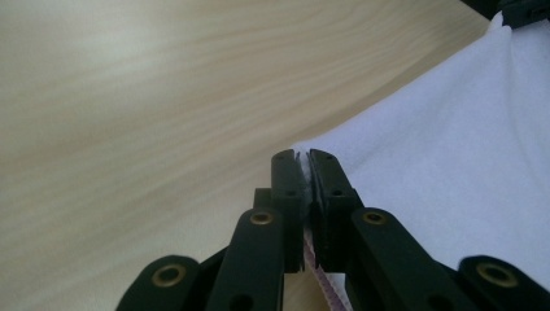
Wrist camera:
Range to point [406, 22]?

I'd estimate 32.2 cm.

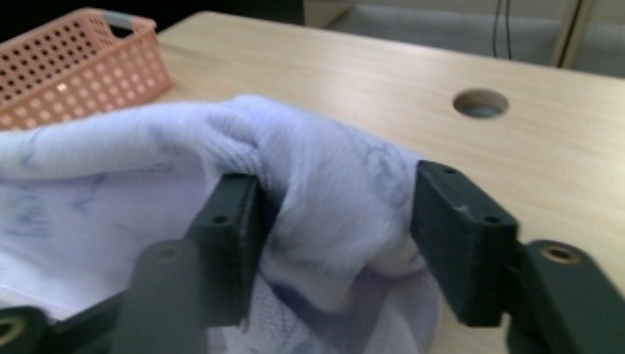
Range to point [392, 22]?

I'd estimate 174.0 cm.

